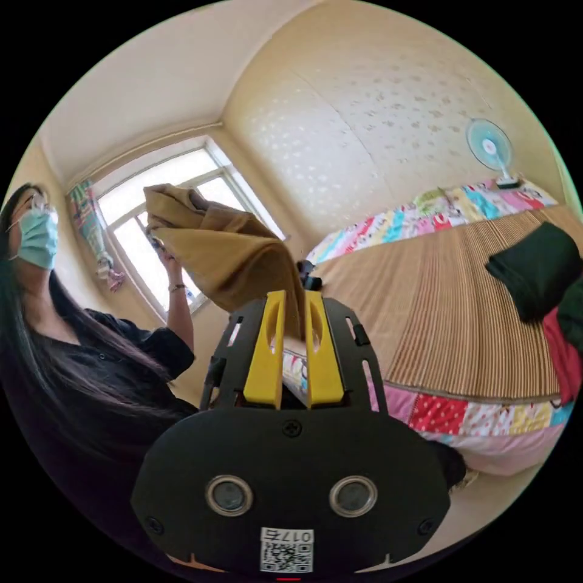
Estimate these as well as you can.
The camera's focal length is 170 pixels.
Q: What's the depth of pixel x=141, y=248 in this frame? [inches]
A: About 62.4 inches from the camera.
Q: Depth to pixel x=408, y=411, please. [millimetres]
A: The camera is 250 millimetres from pixel x=408, y=411.
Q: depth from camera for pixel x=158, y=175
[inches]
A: That's 63.7 inches.
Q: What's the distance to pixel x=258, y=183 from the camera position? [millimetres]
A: About 2070 millimetres from the camera.
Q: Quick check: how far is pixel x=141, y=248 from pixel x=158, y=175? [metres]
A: 1.141 metres
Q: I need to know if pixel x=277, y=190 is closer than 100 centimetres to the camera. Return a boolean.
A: false
